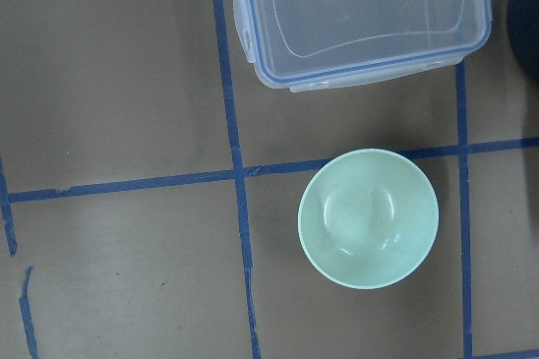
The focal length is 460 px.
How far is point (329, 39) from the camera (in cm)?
38.8
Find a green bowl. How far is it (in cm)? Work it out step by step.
Position in the image: (369, 206)
Endpoints: (298, 218), (438, 218)
Span in the image = 438 - 298 = 140 px
Actual span ≈ 13.4 cm
Distance = focal length · actual span / span in the image = 460 · 13.4 / 140 = 44.0 cm
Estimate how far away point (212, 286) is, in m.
0.501
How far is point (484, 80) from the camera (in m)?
0.472
